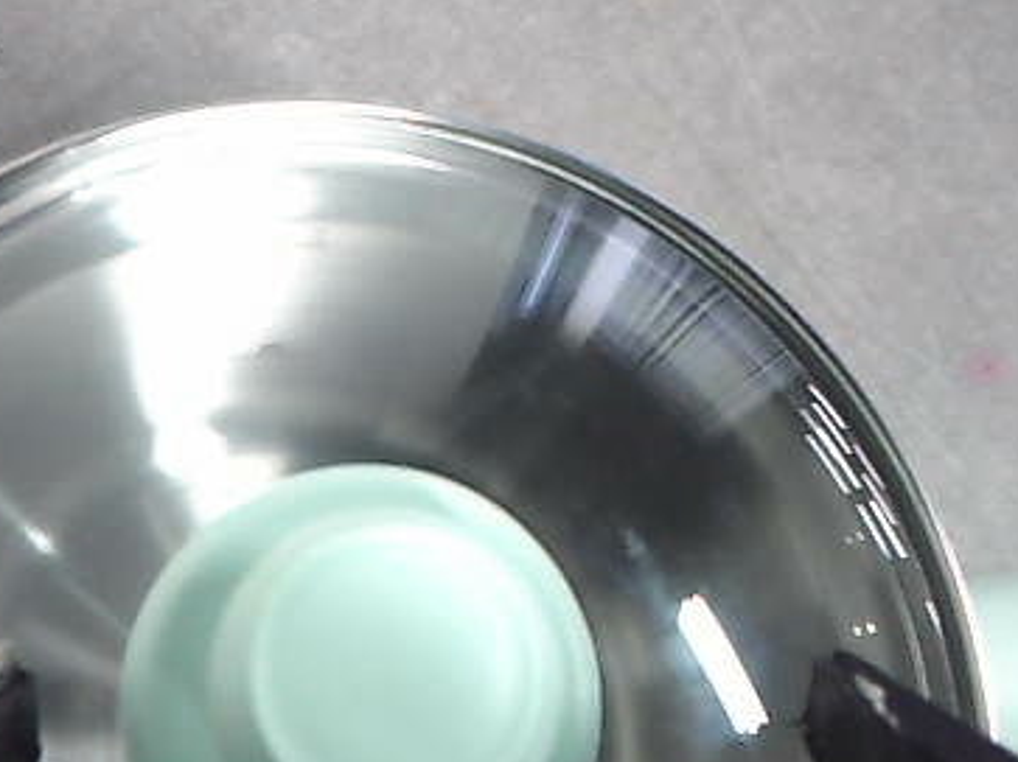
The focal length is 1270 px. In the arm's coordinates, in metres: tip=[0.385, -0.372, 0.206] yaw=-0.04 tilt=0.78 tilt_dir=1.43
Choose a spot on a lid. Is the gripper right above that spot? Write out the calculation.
Lid: at (9, 435)
Spot straight below the gripper: (437, 699)
Gap right in the picture ≈ -0.050 m
Gap up in the picture ≈ 0.036 m
Picture right, in the arm's axes = (cos(yaw), sin(yaw)) = (cos(-0.04), sin(-0.04)) = (0.999, -0.040)
Picture up, in the arm's axes = (-sin(yaw), cos(yaw)) = (0.040, 0.999)
Move = gap right * picture right + gap up * picture up = -0.050 * (0.999, -0.040) + 0.036 * (0.040, 0.999) = (-0.049, 0.038) m
New position = tip + move = (0.385, -0.372) + (-0.049, 0.038) = (0.336, -0.334) m
Distance to move = sqrt((-0.049)^2 + 0.038^2) = 0.062 m
Lined up (within 0.02 m)? 0.062 >= 0.02, so no
